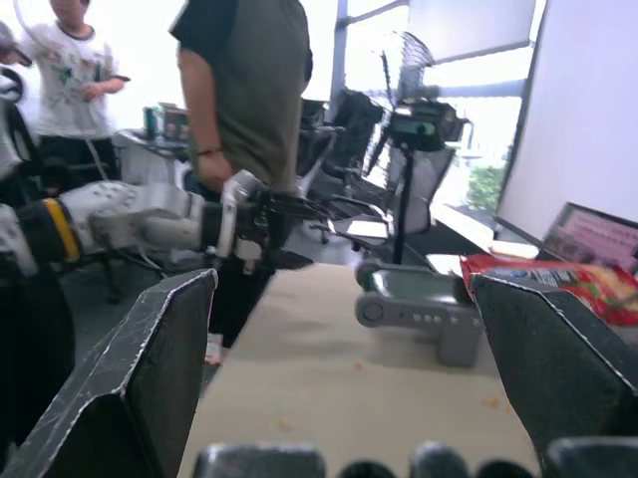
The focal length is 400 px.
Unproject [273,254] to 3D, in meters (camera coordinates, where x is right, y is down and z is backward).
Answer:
(-0.048, 0.017, -0.468)

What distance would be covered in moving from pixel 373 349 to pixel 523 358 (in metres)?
0.399

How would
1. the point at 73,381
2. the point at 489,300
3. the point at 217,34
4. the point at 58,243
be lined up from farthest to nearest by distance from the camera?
the point at 217,34, the point at 58,243, the point at 489,300, the point at 73,381

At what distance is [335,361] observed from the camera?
436 millimetres

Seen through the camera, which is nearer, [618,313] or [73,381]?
[73,381]

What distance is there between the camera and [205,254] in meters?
0.440

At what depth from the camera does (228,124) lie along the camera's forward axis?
926 millimetres

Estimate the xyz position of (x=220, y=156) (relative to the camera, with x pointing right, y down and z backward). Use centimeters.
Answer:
(-21.9, -19.4, -91.8)

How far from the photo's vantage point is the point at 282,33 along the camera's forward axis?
930mm

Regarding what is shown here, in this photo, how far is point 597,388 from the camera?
62 millimetres

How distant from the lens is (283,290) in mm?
578

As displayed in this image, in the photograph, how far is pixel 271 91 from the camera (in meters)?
0.934

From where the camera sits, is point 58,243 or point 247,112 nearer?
point 58,243

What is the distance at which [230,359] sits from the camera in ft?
1.365

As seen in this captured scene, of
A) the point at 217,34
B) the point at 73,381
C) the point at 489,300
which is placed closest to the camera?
the point at 73,381

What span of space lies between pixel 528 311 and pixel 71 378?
0.084 metres

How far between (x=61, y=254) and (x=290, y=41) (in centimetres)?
77.4

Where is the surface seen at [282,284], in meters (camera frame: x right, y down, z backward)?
(-0.048, 0.068, -0.604)

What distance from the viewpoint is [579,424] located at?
2.59 inches

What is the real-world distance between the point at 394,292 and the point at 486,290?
35.6 centimetres

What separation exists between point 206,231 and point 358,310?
0.613 feet

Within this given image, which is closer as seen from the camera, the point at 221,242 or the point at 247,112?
the point at 221,242

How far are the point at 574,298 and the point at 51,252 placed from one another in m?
0.410
